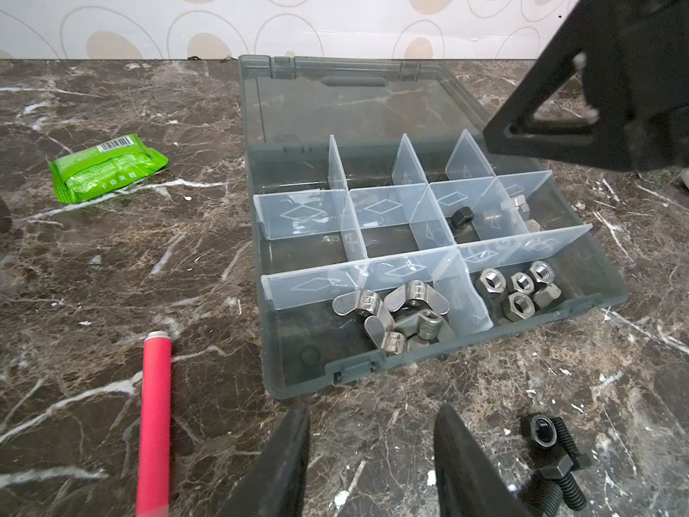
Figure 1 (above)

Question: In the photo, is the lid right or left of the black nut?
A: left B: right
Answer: A

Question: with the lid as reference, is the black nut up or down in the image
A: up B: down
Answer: B

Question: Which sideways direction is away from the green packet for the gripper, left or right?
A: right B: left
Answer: A

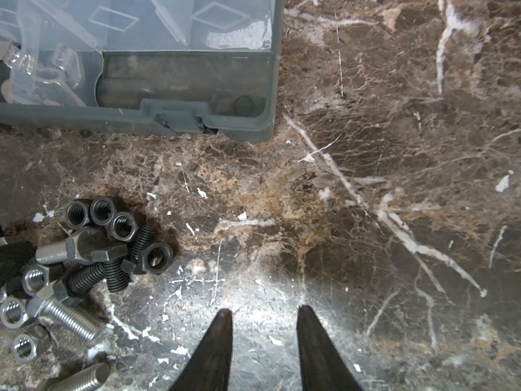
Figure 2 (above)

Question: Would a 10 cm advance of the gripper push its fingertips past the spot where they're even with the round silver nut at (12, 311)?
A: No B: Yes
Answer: B

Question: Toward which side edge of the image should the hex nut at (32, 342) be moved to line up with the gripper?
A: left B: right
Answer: B

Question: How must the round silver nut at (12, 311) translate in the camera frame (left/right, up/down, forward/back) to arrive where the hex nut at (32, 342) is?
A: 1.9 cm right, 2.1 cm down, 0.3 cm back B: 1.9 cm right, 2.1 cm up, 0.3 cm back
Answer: A

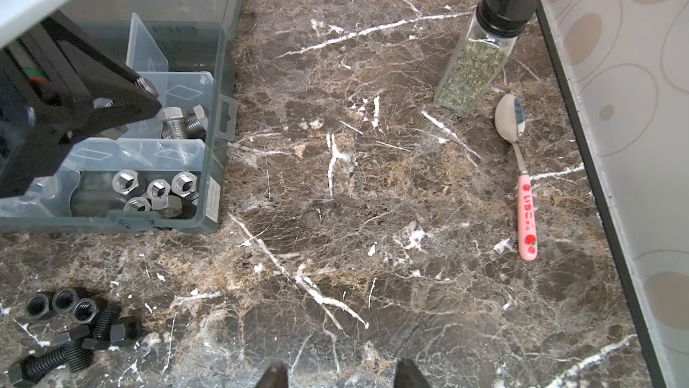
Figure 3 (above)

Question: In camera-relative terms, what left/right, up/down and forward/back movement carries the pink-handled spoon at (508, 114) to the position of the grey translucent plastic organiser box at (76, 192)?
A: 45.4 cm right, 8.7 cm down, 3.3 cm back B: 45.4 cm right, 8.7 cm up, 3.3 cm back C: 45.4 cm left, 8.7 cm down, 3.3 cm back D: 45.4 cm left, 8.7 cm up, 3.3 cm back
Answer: C

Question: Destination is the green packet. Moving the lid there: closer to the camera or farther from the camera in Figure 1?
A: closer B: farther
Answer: A

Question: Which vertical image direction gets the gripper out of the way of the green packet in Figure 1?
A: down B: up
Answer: A

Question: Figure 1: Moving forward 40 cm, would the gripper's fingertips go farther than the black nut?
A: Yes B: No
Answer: A

